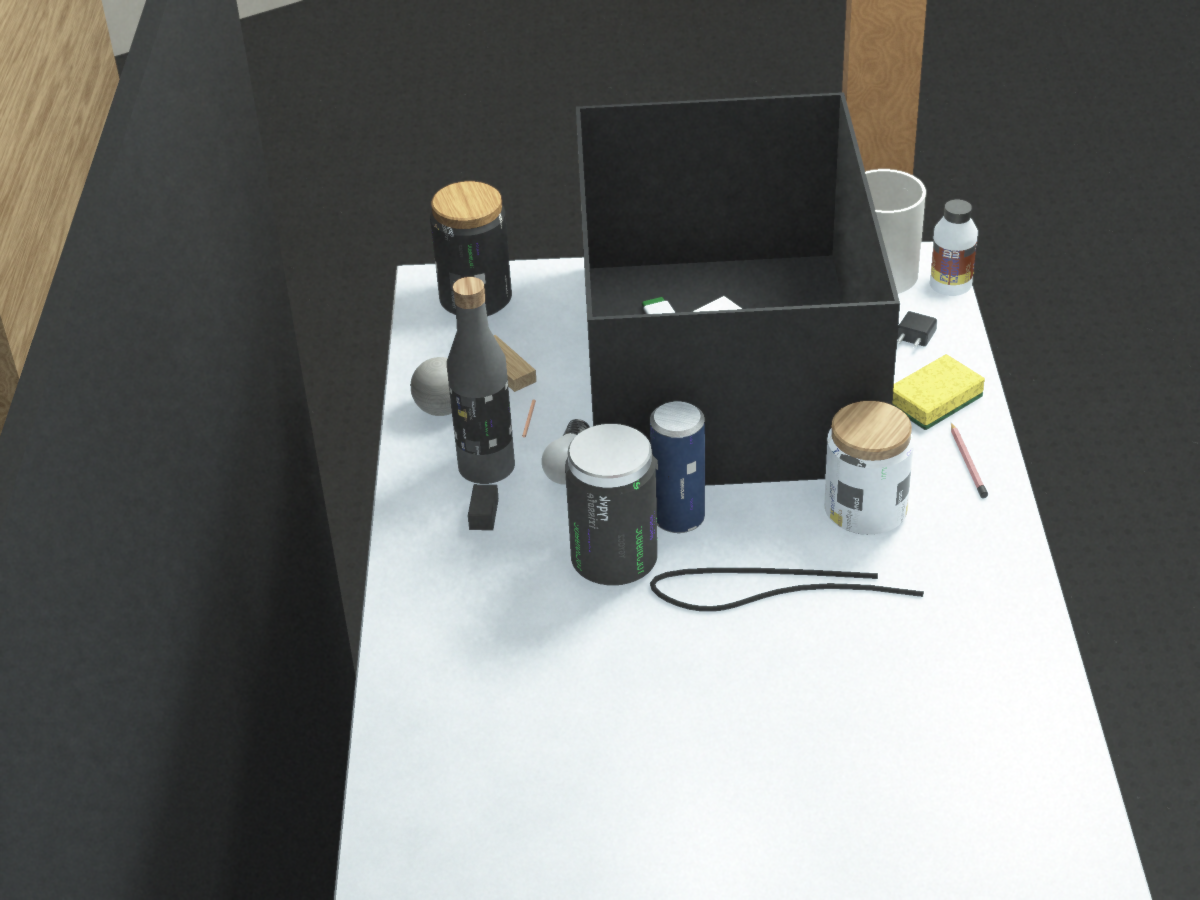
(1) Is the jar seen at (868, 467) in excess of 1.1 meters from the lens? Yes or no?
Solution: Yes
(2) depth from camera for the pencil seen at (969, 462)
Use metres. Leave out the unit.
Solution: 1.98
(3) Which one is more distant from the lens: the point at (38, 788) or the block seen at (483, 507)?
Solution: block seen at (483, 507)
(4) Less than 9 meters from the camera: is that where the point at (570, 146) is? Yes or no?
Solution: Yes
